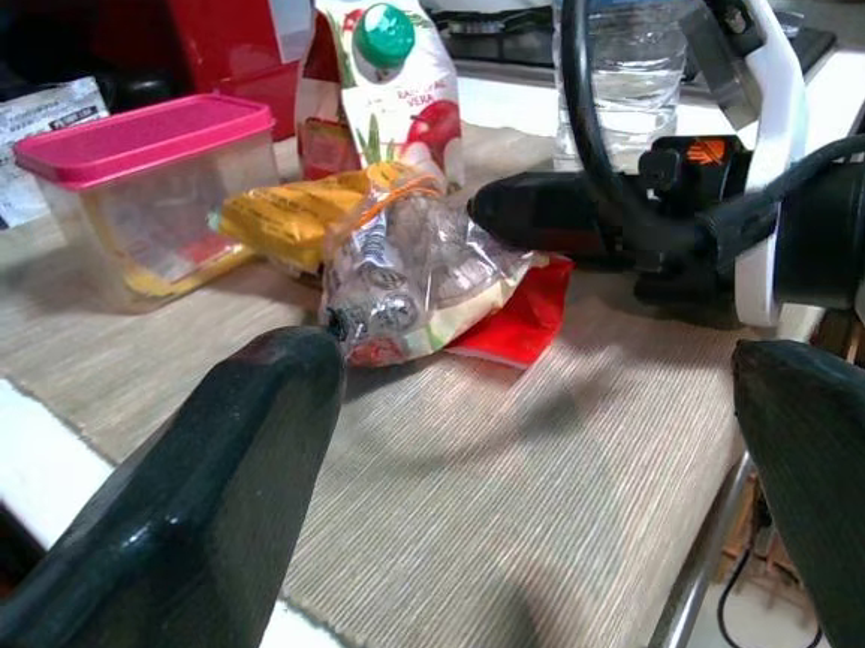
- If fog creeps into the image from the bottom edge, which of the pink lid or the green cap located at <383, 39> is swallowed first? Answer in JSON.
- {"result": "the pink lid"}
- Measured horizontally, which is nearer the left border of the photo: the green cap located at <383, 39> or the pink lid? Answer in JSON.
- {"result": "the pink lid"}
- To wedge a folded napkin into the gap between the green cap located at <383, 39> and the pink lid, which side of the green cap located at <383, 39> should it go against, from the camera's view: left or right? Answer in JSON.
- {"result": "left"}
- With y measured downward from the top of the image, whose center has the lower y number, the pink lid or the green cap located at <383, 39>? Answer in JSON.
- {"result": "the green cap"}
